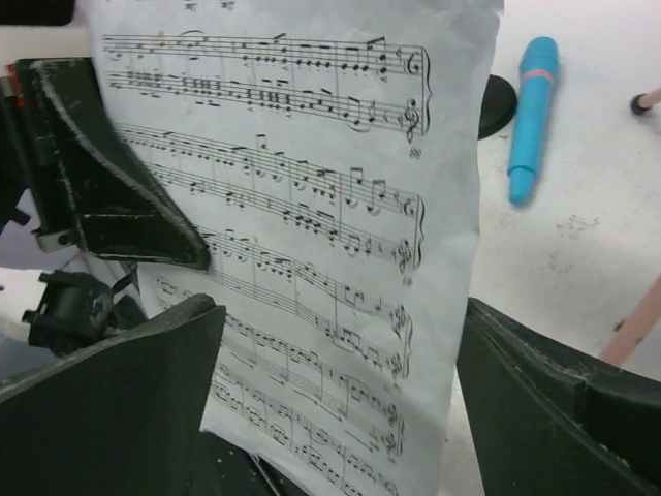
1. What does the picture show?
A sheet of printed music is held up in front of the camera by dark gripper parts, above a pale surface with a blue marker on it.
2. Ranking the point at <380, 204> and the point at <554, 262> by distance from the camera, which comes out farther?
The point at <554, 262> is the farther one.
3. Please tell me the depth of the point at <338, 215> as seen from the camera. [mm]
163 millimeters from the camera.
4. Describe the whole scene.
A slightly creased white page of sheet music fills the middle of the view, turned so that its clefs are on the right. Dark gripper fingers reach in from the bottom corners, and another black, angular device overlaps the page on the left. Behind it is a pale, scuffed surface with a blue marker, a round black object and parts of pinkish rods.
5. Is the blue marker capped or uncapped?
It looks capped.
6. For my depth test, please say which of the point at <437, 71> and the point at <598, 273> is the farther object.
I think the point at <598, 273>.
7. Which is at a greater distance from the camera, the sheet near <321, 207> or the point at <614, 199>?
My answer is the point at <614, 199>.
